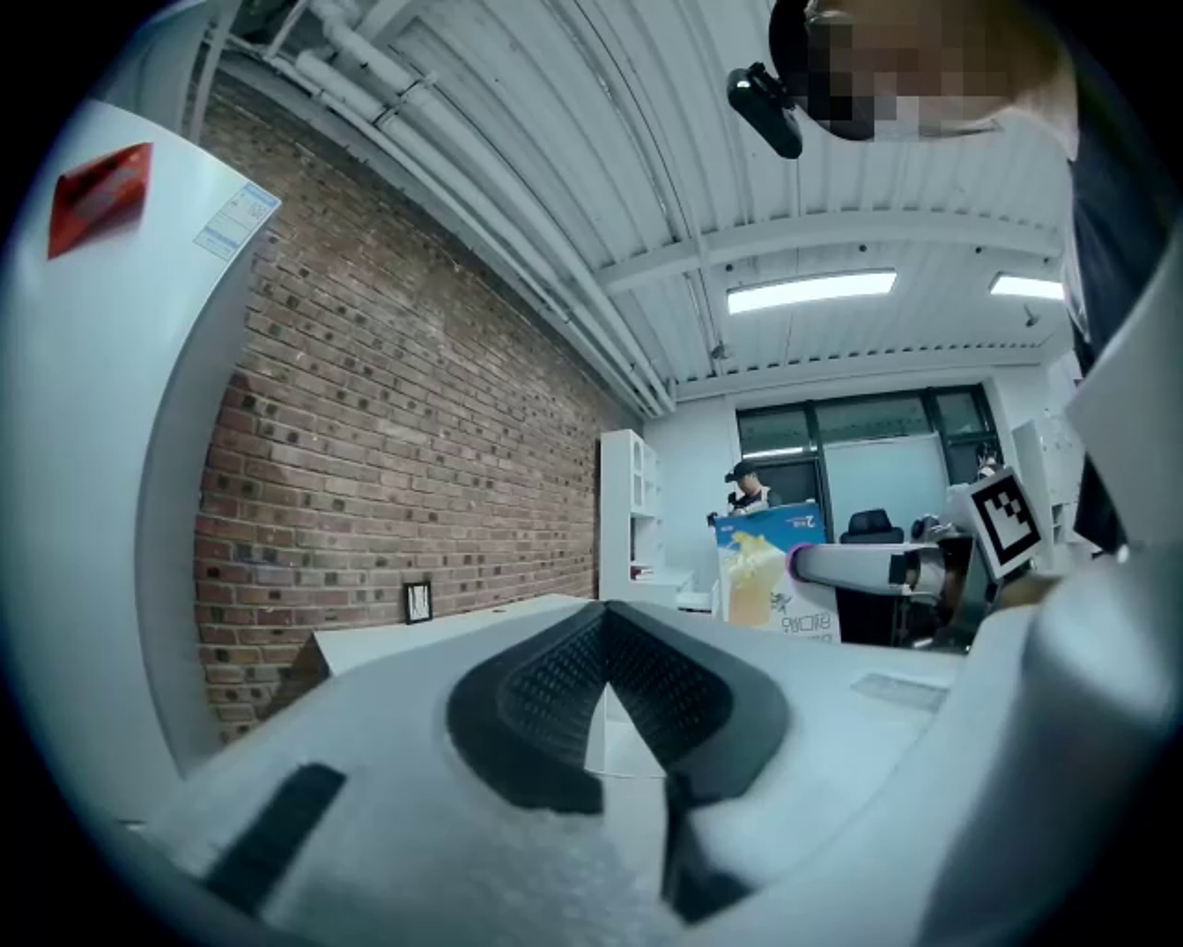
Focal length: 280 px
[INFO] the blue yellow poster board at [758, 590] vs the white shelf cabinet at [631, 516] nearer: The blue yellow poster board
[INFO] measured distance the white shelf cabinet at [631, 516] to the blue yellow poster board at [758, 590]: 198.8 centimeters
